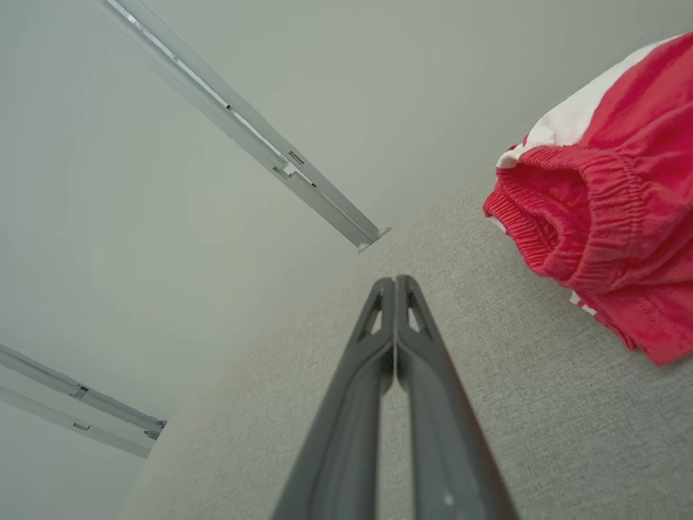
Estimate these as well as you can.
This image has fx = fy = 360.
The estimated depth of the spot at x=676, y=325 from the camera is 142 millimeters.
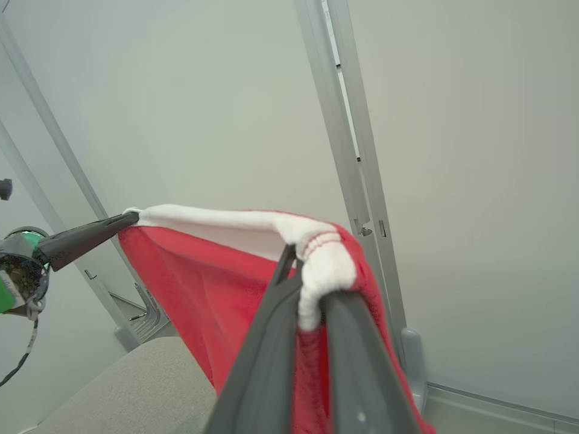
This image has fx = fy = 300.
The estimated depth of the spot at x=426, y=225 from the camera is 490 millimeters.
